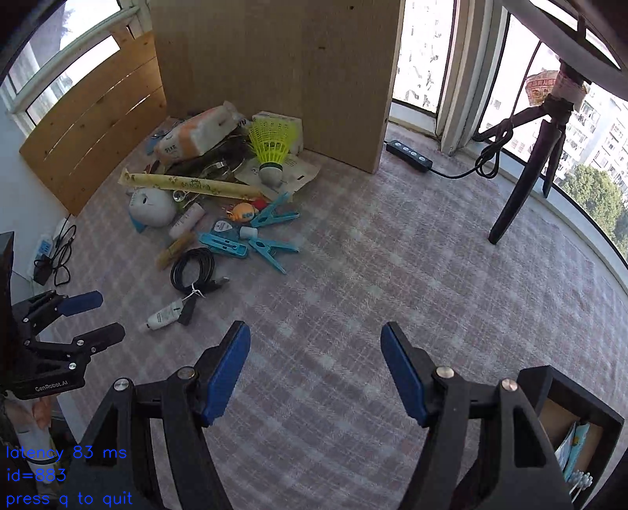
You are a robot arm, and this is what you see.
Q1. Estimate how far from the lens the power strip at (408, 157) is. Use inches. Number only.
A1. 11.0

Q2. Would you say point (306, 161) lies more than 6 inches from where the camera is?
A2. yes

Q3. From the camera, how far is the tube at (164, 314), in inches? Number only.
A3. 9.0

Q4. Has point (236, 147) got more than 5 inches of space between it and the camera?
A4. yes

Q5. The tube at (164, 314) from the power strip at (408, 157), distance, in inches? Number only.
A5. 13.9

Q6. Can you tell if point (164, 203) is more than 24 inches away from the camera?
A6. no

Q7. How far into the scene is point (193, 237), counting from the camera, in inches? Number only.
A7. 10.7

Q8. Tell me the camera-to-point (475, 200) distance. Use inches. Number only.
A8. 10.0

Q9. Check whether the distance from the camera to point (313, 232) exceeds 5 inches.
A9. yes

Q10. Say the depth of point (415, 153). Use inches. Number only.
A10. 10.9

